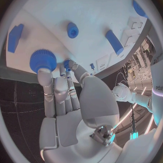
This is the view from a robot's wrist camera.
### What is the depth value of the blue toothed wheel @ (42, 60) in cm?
7.0 cm.

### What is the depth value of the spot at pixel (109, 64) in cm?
23.6 cm.

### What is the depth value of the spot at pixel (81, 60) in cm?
13.3 cm.

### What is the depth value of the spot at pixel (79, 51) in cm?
9.4 cm.

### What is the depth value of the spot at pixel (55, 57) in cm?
9.5 cm.

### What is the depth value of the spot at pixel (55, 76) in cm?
16.4 cm.

